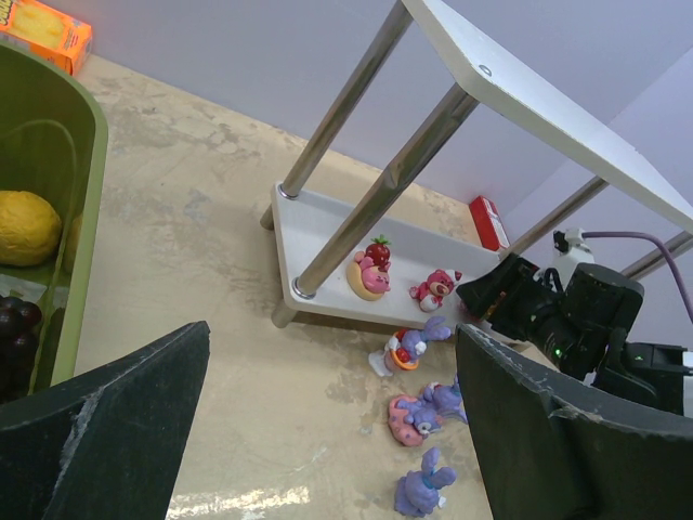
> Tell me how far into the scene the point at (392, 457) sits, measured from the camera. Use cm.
48.1 cm.
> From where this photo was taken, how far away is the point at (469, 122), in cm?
87.3 cm.
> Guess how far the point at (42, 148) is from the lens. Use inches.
14.0 in.
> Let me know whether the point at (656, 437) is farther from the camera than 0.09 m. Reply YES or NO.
NO.
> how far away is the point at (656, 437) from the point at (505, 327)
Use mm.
531 mm.
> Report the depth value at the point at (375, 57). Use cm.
42.5 cm.
